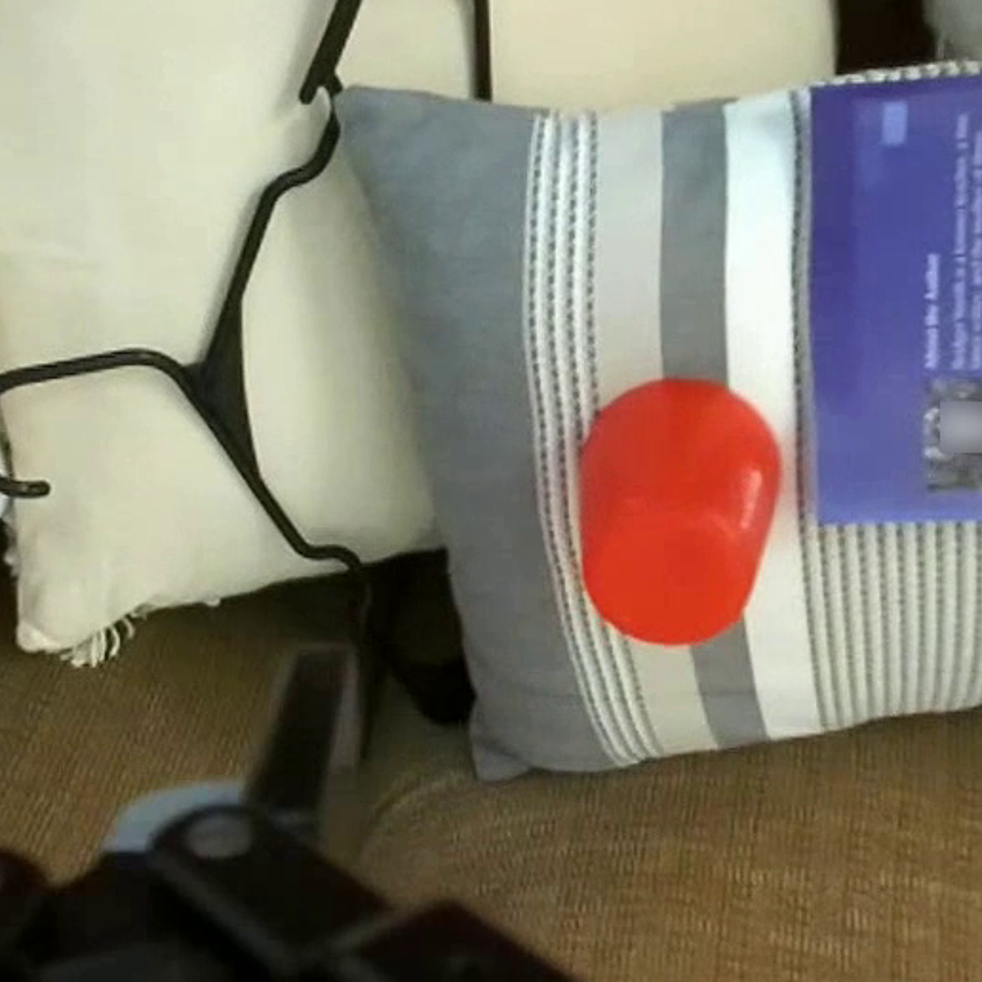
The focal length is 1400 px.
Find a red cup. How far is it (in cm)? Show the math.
Pixel: (684, 453)
Opposite edges: (581, 511), (773, 511)
Size in pixels = 773 - 581 = 192 px
True size ≈ 6.5 cm
Distance from the camera = focal length × true size / size in pixels = 1400 × 6.5 / 192 = 47.4 cm
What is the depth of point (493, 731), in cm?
66.5
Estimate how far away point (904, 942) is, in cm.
60.9
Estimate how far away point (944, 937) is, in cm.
60.8
